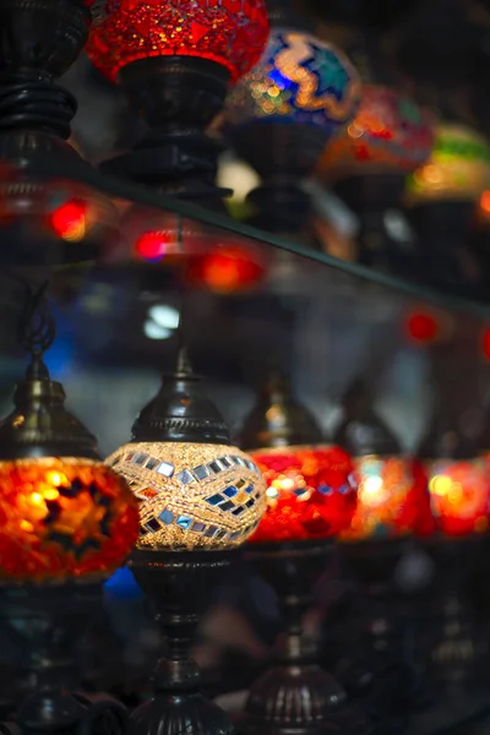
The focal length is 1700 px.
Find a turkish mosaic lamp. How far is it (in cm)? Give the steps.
Location: (190, 472)
Edges: (163, 381), (214, 548)
Span in the image = sqrt((214 - 163)**2 + (548 - 381)**2) = 175 px
Physical span ~ 12.6 cm
Distance = focal length * physical span / span in the image = 1700 * 12.6 / 175 = 122.4 cm
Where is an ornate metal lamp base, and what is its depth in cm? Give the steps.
Location: (380, 637)
Edges: (373, 542), (392, 725)
Span in the image = sqrt((392 - 373)**2 + (725 - 542)**2) = 184 px
Physical span ~ 16.7 cm
Distance = focal length * physical span / span in the image = 1700 * 16.7 / 184 = 154.3 cm
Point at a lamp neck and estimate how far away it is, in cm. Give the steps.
Location: (175, 126)
Edges: (170, 56), (179, 197)
Span in the image = sqrt((179 - 170)**2 + (197 - 56)**2) = 141 px
Physical span ~ 10.7 cm
Distance = focal length * physical span / span in the image = 1700 * 10.7 / 141 = 129.0 cm
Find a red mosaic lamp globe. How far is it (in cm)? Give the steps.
Location: (297, 471)
Edges: (267, 382), (321, 538)
Span in the image = sqrt((321 - 267)**2 + (538 - 382)**2) = 165 px
Physical span ~ 13.3 cm
Distance = focal length * physical span / span in the image = 1700 * 13.3 / 165 = 137.0 cm
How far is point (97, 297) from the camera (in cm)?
153.3
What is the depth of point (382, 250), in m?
1.613
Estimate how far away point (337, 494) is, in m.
1.369
